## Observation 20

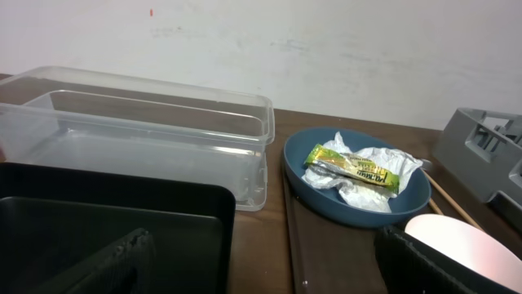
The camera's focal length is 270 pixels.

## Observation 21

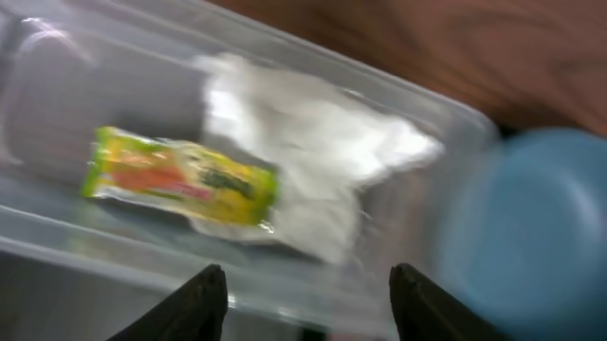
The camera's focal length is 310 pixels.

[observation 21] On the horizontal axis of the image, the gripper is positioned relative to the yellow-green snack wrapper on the right.
